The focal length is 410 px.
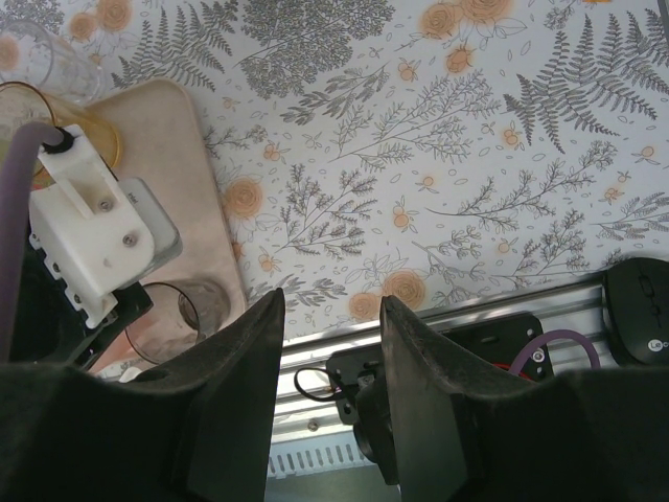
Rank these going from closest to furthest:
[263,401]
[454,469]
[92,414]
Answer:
[92,414], [454,469], [263,401]

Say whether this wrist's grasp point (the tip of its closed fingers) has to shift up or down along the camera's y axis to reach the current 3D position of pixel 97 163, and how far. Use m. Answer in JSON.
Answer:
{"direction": "up", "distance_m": 0.056}

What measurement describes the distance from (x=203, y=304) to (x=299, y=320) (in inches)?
3.73

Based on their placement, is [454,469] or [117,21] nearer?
[454,469]

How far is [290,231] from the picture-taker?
0.403 metres

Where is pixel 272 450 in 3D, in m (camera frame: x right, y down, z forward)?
(-0.067, 0.210, 0.428)

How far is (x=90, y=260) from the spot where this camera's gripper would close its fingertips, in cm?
11.2

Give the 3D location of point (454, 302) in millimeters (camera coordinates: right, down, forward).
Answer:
(108, 49, 378)

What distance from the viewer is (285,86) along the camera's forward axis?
1.282ft

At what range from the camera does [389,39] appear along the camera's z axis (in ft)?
1.207

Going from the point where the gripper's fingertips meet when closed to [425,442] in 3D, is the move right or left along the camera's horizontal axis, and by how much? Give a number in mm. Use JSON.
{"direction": "right", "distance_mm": 17}

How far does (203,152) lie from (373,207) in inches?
7.04

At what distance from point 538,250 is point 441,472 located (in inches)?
13.15

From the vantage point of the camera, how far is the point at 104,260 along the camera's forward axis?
7.17 inches

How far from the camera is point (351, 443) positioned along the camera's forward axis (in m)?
0.409

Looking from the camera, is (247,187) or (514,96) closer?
(514,96)

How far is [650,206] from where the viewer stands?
0.338 m

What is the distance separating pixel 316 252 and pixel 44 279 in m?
0.228

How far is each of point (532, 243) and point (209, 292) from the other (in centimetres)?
30.7

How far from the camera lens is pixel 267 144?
0.400 meters

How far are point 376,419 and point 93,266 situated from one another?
187 mm

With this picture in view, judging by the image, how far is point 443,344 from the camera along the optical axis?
9.6 centimetres

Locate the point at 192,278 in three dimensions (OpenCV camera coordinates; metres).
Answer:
(-0.149, 0.030, 0.425)

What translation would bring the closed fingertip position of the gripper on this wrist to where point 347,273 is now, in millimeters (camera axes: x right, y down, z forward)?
(12, 4, 246)

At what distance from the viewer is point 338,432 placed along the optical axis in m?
0.411

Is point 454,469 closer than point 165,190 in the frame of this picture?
Yes

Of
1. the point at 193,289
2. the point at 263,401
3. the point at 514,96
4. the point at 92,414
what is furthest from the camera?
the point at 193,289
